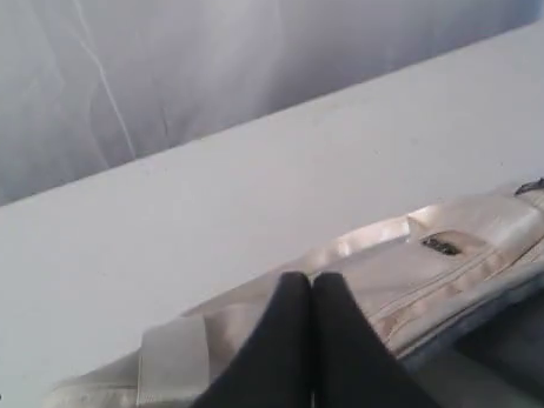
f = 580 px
**Please estimate how far pixel x=136, y=289 lies from the cream webbing strap near x=177, y=356. [inches] Just the number.**
6.9

**Estimate the distance from the camera to the cream webbing strap near x=177, y=356. [inches] Just the number.**
15.4

**what depth is pixel x=136, y=289 at
[inches] Just the number.**
21.8

**Which is nearer in depth, pixel x=105, y=95 or pixel x=379, y=346?**
pixel x=379, y=346

**For this image, determine the depth of pixel x=294, y=243. [inches] Just the number.**
22.6

**Estimate the camera's range to pixel x=256, y=200. [inches] Just the number.**
24.6

